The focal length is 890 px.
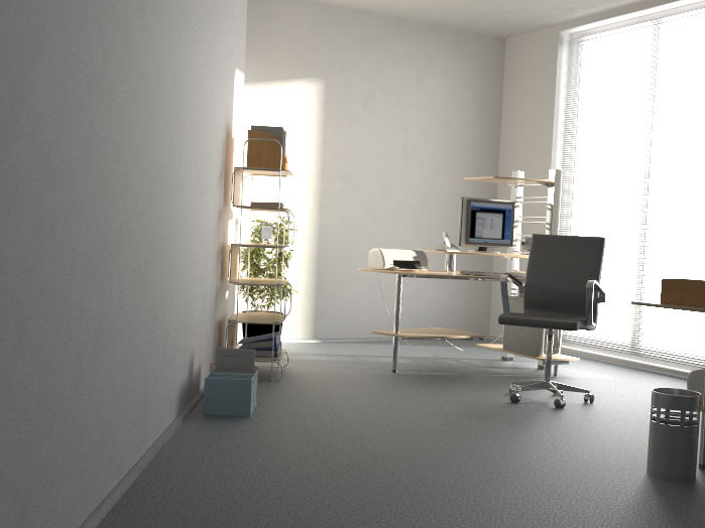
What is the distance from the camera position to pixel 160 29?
12.2 ft

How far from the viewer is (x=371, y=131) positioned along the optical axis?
820 centimetres

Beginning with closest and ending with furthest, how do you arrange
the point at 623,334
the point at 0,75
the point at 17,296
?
the point at 0,75 → the point at 17,296 → the point at 623,334

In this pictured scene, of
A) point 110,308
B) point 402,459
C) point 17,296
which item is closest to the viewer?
point 17,296

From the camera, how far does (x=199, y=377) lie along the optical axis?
519cm

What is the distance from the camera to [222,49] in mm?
5543

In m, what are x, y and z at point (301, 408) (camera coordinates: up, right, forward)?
(-0.81, -0.28, 4.98)

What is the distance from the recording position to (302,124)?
788 centimetres

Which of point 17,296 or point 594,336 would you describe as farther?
point 594,336

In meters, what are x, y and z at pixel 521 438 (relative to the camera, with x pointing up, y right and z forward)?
(-0.88, 0.85, 4.44)

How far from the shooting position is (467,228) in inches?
268

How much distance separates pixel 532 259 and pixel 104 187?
3507 mm

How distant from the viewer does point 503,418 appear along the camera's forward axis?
492 cm

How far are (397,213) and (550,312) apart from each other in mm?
2874

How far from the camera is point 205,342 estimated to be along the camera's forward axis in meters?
5.37

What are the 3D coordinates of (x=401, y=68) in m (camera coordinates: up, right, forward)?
(1.82, 0.46, 8.31)

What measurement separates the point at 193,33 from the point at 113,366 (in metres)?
1.99

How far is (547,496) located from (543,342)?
3.20m

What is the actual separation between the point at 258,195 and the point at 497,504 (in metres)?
4.85

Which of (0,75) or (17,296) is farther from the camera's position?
(17,296)

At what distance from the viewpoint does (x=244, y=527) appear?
296cm

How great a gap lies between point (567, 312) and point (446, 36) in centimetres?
379

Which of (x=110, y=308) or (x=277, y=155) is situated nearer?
(x=110, y=308)
